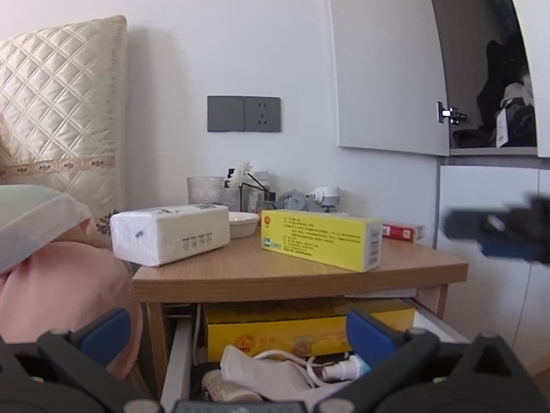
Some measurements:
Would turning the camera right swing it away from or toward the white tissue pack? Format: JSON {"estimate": "away from"}
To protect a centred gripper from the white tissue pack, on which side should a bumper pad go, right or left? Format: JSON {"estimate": "left"}
